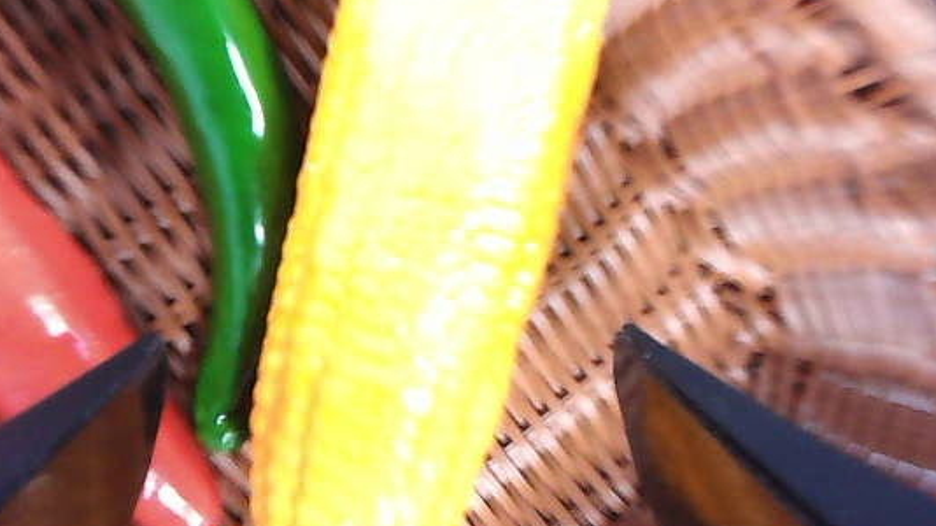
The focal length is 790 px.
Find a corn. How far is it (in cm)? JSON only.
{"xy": [468, 35], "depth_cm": 12.5}
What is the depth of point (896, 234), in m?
0.143
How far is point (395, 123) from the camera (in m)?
0.125
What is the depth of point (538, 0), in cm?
12.6
